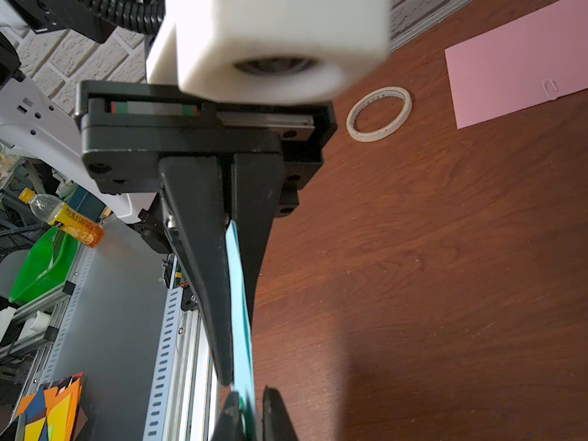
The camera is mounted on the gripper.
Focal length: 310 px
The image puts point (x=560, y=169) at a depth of 32 cm.
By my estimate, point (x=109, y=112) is 12 cm from the camera.
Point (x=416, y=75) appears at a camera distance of 49 cm.
